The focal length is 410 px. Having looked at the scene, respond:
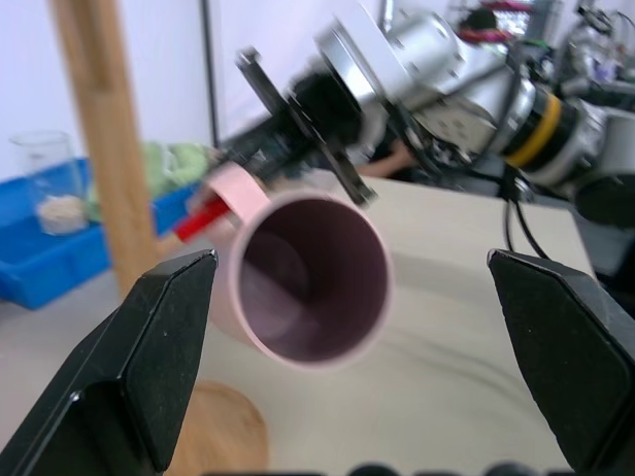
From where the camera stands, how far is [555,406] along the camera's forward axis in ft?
0.25

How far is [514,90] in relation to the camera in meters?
0.27

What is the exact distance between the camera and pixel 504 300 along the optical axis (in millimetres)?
98

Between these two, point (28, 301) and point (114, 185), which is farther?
point (28, 301)

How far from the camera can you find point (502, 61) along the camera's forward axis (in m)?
0.27

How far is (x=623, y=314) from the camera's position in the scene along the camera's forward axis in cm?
6.7

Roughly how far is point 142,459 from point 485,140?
0.929 feet

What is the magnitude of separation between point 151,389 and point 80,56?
139 mm

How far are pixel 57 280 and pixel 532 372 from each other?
49.5cm

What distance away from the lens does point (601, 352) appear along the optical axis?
2.52 inches

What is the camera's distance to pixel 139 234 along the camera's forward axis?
0.18 metres

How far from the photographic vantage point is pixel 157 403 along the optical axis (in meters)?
0.07

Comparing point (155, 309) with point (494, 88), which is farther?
point (494, 88)

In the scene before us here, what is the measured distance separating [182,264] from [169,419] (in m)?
0.03

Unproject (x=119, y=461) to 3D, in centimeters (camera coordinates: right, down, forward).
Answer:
(-3.1, 3.5, 6.3)

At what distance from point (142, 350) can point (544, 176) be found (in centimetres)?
32.0

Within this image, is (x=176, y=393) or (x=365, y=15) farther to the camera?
(x=365, y=15)

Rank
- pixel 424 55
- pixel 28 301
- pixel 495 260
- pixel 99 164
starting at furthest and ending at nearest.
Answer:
pixel 28 301 → pixel 424 55 → pixel 99 164 → pixel 495 260

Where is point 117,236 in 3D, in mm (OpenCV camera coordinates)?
(-89, -1, 180)

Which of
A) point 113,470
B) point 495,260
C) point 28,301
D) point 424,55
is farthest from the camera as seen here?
point 28,301

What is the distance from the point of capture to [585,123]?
289 mm

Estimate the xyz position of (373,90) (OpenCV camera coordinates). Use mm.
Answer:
(31, -83, 229)

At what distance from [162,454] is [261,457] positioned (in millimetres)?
246
